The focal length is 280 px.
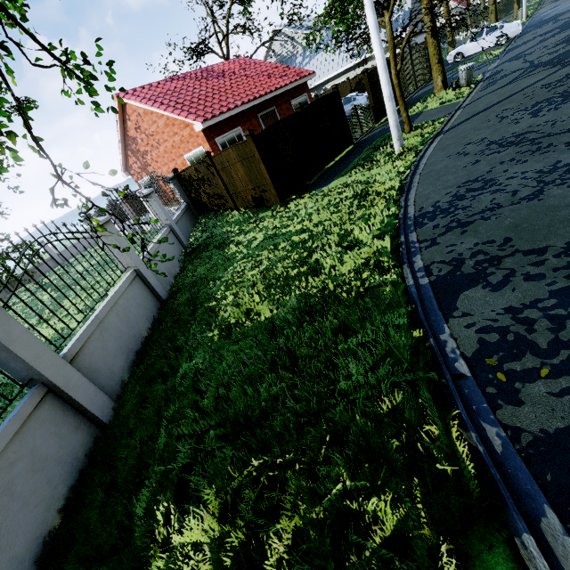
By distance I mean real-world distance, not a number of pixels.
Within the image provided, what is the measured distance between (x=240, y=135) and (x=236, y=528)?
16.9 metres

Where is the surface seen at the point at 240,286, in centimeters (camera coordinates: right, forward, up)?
(-101, 652, -3)

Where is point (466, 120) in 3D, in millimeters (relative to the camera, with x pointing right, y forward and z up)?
(6235, 9805, 5653)

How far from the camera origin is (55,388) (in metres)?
4.07

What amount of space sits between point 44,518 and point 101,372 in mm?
2073

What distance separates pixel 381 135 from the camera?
42.3ft

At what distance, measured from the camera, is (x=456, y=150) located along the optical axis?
26.2 ft

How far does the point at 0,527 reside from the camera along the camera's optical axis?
3.00m

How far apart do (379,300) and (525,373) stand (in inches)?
71.9

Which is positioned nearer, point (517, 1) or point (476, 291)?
point (476, 291)

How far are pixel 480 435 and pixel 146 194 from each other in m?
10.7

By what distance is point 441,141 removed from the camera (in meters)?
9.22

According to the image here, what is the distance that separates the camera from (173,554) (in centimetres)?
262

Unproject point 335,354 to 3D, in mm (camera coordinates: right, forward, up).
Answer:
(669, 3791, -930)

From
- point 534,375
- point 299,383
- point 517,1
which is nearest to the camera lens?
point 534,375

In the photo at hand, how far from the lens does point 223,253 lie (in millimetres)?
8969

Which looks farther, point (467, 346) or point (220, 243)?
point (220, 243)

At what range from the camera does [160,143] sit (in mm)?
16516

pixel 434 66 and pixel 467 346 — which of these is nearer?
pixel 467 346

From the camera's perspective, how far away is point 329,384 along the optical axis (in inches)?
139

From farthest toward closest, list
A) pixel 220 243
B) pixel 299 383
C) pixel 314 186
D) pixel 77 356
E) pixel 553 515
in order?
pixel 314 186, pixel 220 243, pixel 77 356, pixel 299 383, pixel 553 515

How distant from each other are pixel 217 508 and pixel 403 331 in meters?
2.83

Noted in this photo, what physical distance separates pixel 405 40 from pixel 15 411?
13425mm
